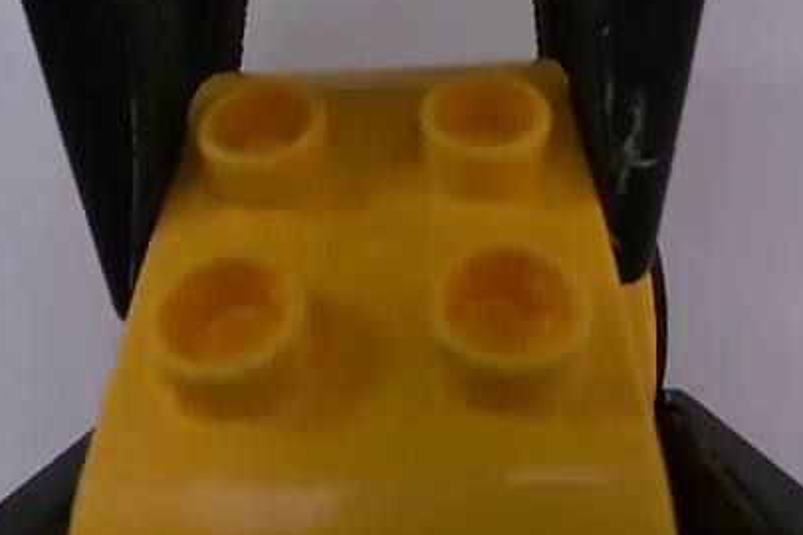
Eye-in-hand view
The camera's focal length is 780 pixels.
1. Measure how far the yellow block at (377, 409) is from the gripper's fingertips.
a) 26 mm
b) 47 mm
b
